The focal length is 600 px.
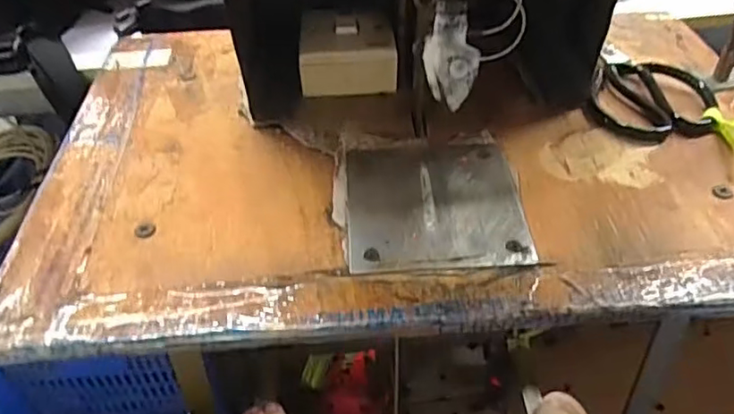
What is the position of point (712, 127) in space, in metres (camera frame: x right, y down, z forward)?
(0.288, -0.066, 0.496)

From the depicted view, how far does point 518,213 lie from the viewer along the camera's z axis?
43.2cm

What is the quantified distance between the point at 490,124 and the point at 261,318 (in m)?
0.26

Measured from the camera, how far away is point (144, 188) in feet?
1.53

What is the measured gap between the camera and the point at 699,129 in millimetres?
497

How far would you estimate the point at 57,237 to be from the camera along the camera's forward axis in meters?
0.43

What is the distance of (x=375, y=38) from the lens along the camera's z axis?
0.55m

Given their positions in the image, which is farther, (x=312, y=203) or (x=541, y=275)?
(x=312, y=203)

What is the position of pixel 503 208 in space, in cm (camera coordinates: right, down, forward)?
(10.0, 0.1, 43.6)

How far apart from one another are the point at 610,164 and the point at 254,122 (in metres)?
0.30

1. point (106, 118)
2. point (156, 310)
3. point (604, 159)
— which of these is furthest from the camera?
point (106, 118)

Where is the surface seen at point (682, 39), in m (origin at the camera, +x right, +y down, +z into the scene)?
(0.330, -0.175, 0.622)

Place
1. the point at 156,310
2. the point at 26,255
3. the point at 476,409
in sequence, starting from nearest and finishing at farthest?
the point at 156,310, the point at 26,255, the point at 476,409

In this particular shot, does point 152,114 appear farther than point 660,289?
Yes

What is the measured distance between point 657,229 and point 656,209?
0.070 ft

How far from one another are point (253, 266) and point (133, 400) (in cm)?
83.0

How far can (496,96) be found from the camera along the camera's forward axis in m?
0.54

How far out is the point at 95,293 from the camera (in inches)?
15.41

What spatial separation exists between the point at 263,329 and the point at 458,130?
0.24m

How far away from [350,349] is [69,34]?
73.5 centimetres

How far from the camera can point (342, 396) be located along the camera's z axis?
1.11m

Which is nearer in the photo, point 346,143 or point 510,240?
point 510,240

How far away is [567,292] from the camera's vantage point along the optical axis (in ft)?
1.25
